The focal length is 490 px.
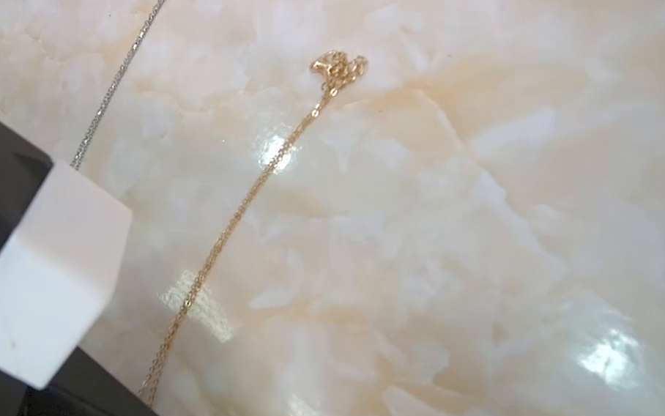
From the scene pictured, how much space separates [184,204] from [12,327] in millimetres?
143

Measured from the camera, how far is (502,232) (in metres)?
0.173

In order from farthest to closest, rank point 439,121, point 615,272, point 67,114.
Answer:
point 67,114, point 439,121, point 615,272

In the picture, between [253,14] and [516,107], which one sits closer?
[516,107]

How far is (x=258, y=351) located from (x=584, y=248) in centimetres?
10.9

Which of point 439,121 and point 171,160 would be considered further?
point 171,160

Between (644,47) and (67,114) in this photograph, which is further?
(67,114)

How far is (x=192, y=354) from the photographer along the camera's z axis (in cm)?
19.0

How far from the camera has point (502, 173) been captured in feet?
0.581

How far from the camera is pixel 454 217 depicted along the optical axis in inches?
6.99

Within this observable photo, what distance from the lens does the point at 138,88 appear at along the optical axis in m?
0.233

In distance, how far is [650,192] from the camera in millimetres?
165

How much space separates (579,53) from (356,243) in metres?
0.089

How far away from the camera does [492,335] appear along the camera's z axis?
166 mm

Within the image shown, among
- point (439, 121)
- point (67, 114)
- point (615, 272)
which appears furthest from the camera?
point (67, 114)

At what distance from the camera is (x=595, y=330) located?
0.160m

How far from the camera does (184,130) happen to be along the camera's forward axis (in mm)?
218

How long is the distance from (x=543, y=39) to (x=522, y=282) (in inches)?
2.97

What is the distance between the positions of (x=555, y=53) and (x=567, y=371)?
0.093m

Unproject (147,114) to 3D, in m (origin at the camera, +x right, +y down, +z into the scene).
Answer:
(-0.091, -0.043, 0.227)

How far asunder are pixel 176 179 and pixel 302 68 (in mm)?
71

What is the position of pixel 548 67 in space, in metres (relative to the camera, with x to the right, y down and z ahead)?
(0.066, -0.042, 0.182)

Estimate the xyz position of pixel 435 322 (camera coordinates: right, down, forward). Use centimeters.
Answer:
(3.1, 3.5, 17.1)
